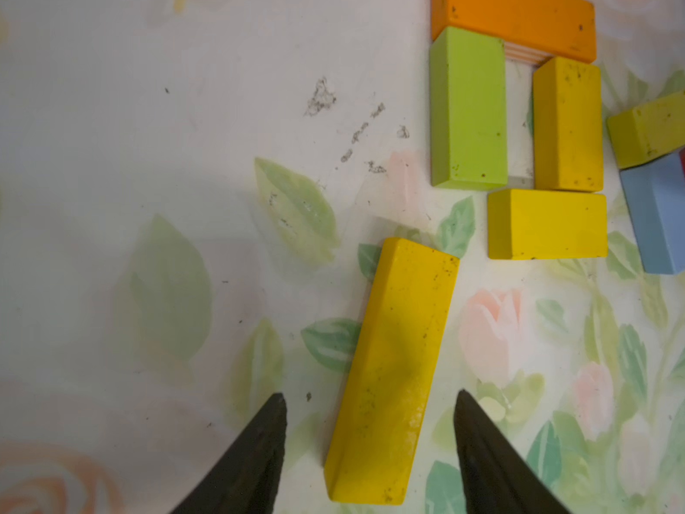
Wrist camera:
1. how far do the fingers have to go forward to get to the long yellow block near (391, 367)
1.7 cm.
